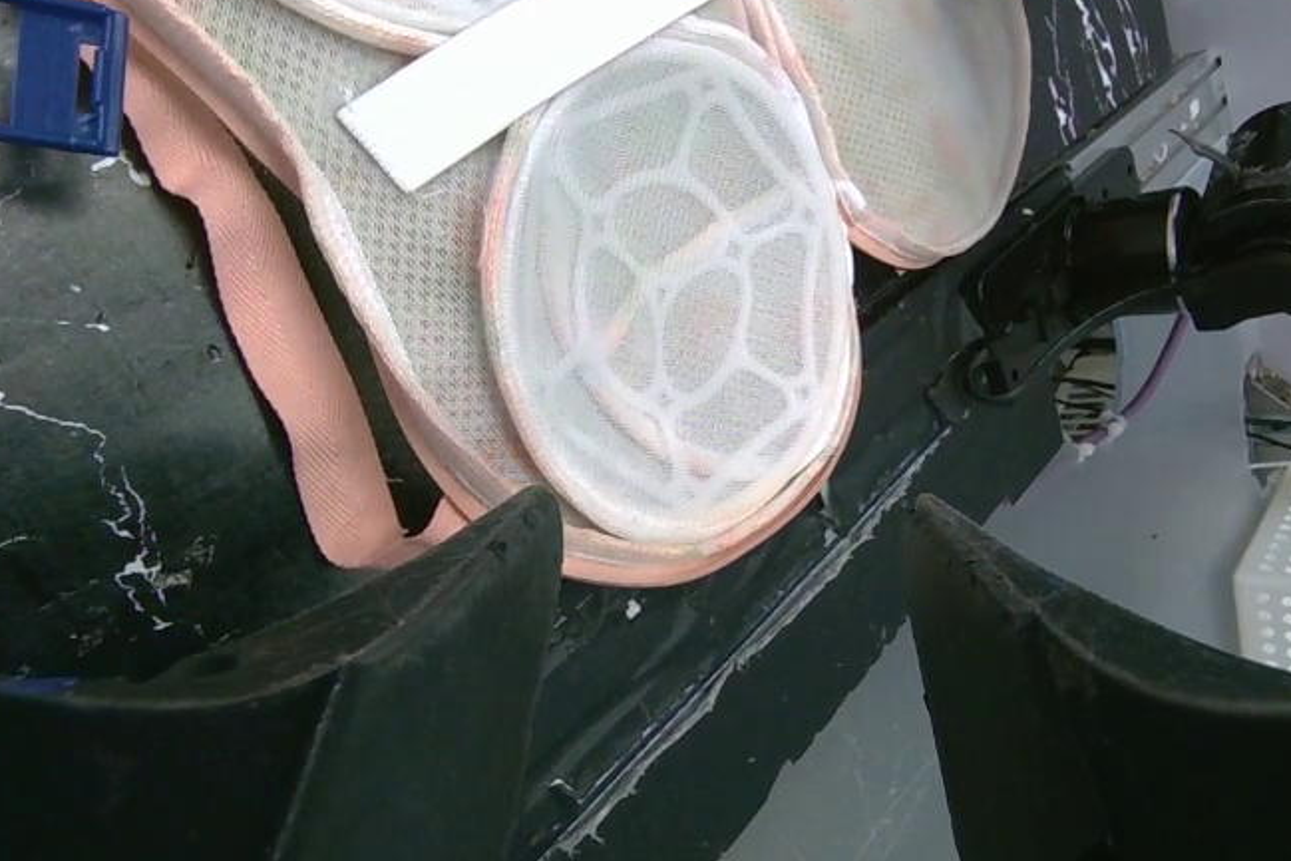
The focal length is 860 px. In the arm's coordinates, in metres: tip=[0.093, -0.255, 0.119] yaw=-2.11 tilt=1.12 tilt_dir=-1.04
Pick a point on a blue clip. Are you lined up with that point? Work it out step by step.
Blue clip: at (64, 22)
Where the gripper would land, going straight down: (452, 486)
Offset right in the picture ≈ -0.086 m
Offset up in the picture ≈ 0.085 m
Picture right, in the arm's axes = (cos(yaw), sin(yaw)) = (cos(-2.11), sin(-2.11)) = (-0.513, -0.858)
Picture up, in the arm's axes = (-sin(yaw), cos(yaw)) = (0.858, -0.513)
Move = offset right × picture right + offset up × picture up = -0.086 × (-0.513, -0.858) + 0.085 × (0.858, -0.513) = (0.117, 0.030) m
Target = tip + move = (0.093, -0.255) + (0.117, 0.030) = (0.210, -0.225) m
Length of the move = √(0.117² + 0.030²) = 0.121 m
Lined up (within 0.02 m)? 0.121 ≥ 0.02, so no
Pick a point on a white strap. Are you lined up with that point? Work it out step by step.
White strap: at (438, 110)
Where the gripper would land, going straight down: (452, 486)
Offset right in the picture ≈ -0.020 m
Offset up in the picture ≈ 0.086 m
Picture right, in the arm's axes = (cos(yaw), sin(yaw)) = (cos(-2.11), sin(-2.11)) = (-0.513, -0.858)
Picture up, in the arm's axes = (-sin(yaw), cos(yaw)) = (0.858, -0.513)
Move = offset right × picture right + offset up × picture up = -0.020 × (-0.513, -0.858) + 0.086 × (0.858, -0.513) = (0.084, -0.027) m
Target = tip + move = (0.093, -0.255) + (0.084, -0.027) = (0.177, -0.282) m
Length of the move = √(0.084² + (-0.027)²) = 0.088 m
Lined up (within 0.02 m)? 0.088 ≥ 0.02, so no
